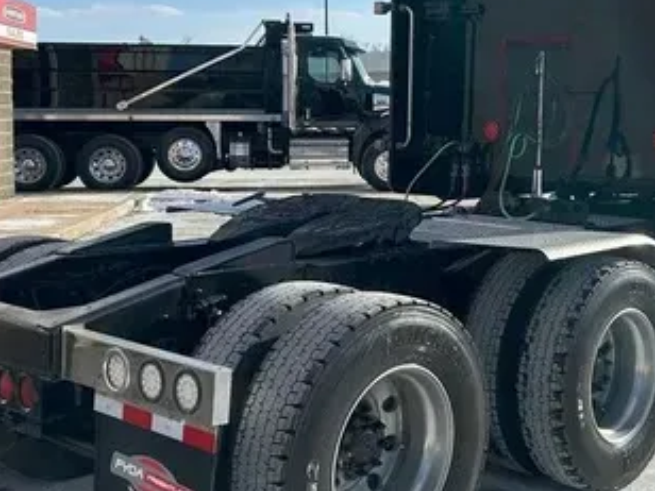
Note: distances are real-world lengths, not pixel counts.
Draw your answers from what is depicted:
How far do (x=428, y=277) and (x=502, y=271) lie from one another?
0.32m

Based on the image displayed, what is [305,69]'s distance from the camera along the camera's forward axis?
21.0 meters

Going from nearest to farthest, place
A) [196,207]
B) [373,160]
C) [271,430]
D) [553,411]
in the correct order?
[271,430] → [553,411] → [196,207] → [373,160]

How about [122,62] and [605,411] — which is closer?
[605,411]

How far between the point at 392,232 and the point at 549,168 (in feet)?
5.42

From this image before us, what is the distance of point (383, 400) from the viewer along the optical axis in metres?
3.81

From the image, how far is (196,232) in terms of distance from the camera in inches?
501

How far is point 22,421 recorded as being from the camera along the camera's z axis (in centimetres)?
417

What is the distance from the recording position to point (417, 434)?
388 cm

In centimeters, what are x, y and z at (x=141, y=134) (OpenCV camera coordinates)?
(-347, -210, 2158)

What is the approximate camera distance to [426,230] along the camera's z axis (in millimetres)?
4823

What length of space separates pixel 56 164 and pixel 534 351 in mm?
17940

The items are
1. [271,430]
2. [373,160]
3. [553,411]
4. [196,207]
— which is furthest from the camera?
[373,160]

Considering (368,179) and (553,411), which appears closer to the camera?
(553,411)

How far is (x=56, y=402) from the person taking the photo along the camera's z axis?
3990mm

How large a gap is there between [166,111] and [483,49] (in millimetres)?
15647

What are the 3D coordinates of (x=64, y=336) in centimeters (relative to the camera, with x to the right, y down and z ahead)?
(-80, 28, 360)

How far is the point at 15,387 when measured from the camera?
4.01m

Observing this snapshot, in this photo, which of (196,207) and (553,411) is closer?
(553,411)

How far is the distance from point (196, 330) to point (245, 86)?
57.7 feet

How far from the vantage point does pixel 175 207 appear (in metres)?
5.81

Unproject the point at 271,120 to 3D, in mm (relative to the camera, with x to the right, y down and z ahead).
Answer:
(-1050, -2376, 21302)

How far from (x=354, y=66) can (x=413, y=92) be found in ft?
49.1
